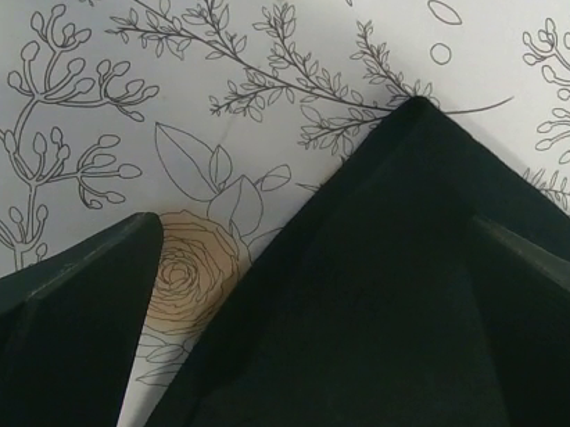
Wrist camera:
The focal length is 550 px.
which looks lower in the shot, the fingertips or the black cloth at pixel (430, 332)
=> the black cloth at pixel (430, 332)
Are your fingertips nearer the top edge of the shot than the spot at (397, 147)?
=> no
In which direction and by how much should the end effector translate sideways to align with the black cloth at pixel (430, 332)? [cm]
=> right by 4 centimeters
